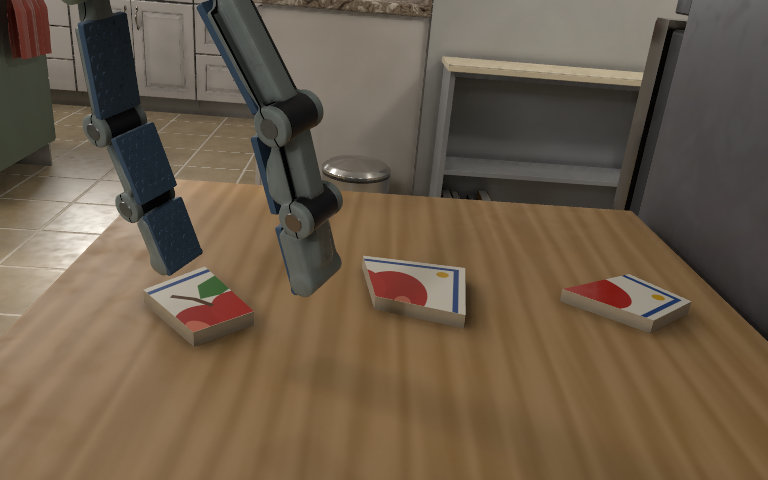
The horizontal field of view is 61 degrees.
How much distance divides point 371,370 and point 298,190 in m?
0.123

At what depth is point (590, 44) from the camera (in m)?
2.361

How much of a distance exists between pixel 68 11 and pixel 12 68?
148.4 cm

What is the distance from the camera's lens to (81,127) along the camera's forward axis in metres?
3.858

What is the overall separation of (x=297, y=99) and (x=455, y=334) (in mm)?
188

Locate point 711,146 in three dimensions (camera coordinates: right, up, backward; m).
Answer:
(0.264, 0.075, -0.528)

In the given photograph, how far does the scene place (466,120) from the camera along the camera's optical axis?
2.429 m

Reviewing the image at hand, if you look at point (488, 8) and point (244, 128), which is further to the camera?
point (244, 128)

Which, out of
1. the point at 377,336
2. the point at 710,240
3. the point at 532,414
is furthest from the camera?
the point at 710,240

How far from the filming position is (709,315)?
437mm

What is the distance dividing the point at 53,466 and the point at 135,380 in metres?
0.062

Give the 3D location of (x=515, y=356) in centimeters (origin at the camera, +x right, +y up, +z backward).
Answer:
(7.4, -6.6, -37.1)

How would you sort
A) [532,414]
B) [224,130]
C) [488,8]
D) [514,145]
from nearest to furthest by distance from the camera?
[532,414] → [488,8] → [514,145] → [224,130]

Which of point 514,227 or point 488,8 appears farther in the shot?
point 488,8

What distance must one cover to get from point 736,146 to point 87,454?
18.68 inches

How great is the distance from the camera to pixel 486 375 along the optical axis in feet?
1.153

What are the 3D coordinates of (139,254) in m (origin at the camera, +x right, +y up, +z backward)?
(-0.169, -0.010, -0.452)

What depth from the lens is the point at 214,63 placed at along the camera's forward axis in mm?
4167

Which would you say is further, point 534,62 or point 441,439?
point 534,62

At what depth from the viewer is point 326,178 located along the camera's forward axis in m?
2.303

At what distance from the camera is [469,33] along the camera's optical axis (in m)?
2.337

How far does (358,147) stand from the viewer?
2.518m

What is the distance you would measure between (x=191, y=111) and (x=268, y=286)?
13.833 feet
